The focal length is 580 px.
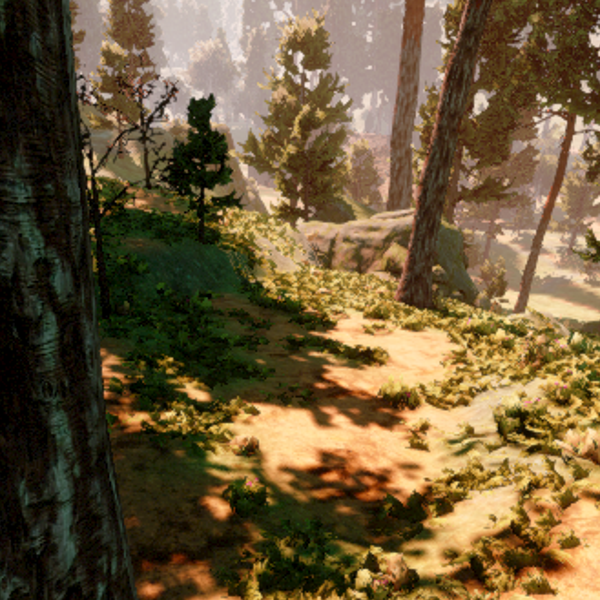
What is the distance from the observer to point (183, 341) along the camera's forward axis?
33.6 feet

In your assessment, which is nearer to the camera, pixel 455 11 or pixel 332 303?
pixel 332 303

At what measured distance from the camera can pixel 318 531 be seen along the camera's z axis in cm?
547

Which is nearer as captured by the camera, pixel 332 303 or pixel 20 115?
pixel 20 115

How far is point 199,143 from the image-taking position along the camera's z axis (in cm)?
1523

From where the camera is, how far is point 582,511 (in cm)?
533

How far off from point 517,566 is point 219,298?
10835 mm

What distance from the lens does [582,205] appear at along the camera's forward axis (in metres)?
77.0

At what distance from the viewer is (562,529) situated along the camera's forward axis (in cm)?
512

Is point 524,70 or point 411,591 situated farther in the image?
point 524,70

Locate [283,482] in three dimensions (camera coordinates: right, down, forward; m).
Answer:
(-0.18, 2.08, 6.34)

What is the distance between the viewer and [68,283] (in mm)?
1727

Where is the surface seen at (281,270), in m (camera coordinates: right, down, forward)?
(-0.61, -0.84, 20.05)

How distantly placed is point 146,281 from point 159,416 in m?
6.77

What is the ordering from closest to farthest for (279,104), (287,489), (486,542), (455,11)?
(486,542) → (287,489) → (455,11) → (279,104)

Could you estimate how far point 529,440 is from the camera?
670 cm

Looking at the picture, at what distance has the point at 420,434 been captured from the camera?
7812 mm

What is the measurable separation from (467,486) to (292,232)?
20541mm

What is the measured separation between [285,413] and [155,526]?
3.20 m

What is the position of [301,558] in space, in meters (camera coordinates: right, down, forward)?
(0.02, 2.34, 4.97)

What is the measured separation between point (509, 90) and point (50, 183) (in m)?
40.7

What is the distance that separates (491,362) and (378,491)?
499cm

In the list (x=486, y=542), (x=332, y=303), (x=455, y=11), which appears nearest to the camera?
(x=486, y=542)
